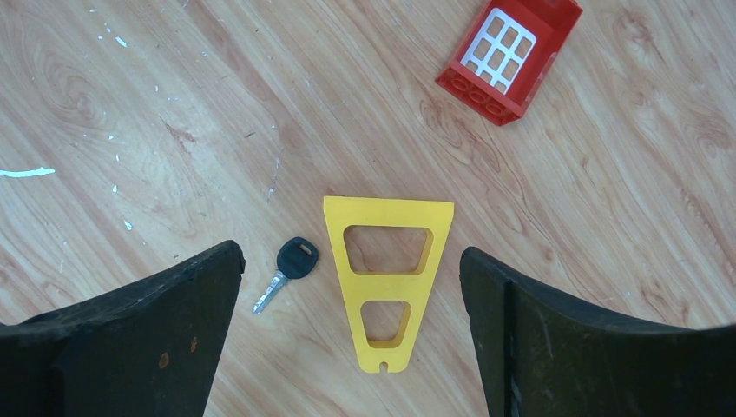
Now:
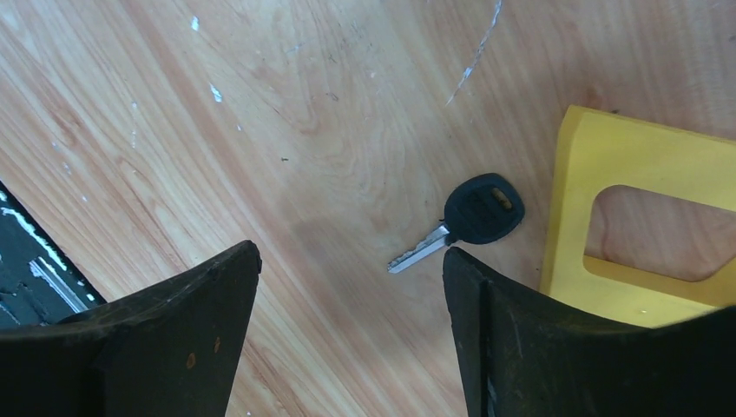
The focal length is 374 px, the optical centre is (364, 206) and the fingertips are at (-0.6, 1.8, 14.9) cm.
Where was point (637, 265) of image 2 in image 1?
[385, 270]
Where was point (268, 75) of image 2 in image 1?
[162, 209]
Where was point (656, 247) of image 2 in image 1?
[389, 258]
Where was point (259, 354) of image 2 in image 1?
out of view
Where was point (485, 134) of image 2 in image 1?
[287, 218]
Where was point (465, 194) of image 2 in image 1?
[285, 251]
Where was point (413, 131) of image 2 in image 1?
[250, 224]
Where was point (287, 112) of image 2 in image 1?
[176, 227]
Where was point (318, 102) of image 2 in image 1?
[194, 219]
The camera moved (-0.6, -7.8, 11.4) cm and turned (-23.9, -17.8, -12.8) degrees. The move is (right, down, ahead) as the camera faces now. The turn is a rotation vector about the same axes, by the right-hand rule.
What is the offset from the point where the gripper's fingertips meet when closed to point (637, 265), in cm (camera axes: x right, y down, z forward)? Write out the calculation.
Match in image 1: (385, 270)
Lens distortion: small
Corrected for the turn = (385, 270) rotated by (23.9, 17.8, 12.8) degrees = (512, 128)
Shift in y = 128 - 265 = -137 px
Pixels from centre = 128 - 206 = -78 px
Depth = (focal length · move down - pixels from centre · move ahead) / shift = (374 · (-7.8) - (-78) · 11.4) / (-137) = (-2917.2 - (-889.2)) / (-137) = -2028 / (-137) = 14.8 cm
Right of the camera ≈ 11.0 cm
Down from the camera ≈ 2.4 cm
From the fingertips = (right, down, depth) - fingertips = (11.0, 2.4, 14.8) - (-0.6, 1.8, 14.9) = (11.6, 0.6, -0.1) cm
Between the fingers? no
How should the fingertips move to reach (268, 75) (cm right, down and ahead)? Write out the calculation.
Match in image 1: (162, 209)
Lens distortion: small
Corrected for the turn = (162, 209) rotated by (23.9, 17.8, 12.8) degrees = (303, 19)
Shift in y = 19 - 75 = -56 px
Pixels from centre = 19 - 206 = -187 px
Depth = (focal length · move down - pixels from centre · move ahead) / shift = (374 · (-7.8) - (-187) · 11.4) / (-56) = (-2917.2 - (-2131.8)) / (-56) = -785.4 / (-56) = 14.0 cm
Right of the camera = (x - centre x) · depth / focal length = (268 - 364) · 14.0 / 374 = -3.6 cm
Down from the camera = (y - centre y) · depth / focal length = (75 - 206) · 14.0 / 374 = -4.9 cm
From the fingertips = (right, down, depth) - fingertips = (-3.6, -4.9, 14.0) - (-0.6, 1.8, 14.9) = (-3.0, -6.7, -0.9) cm
Between the fingers? no
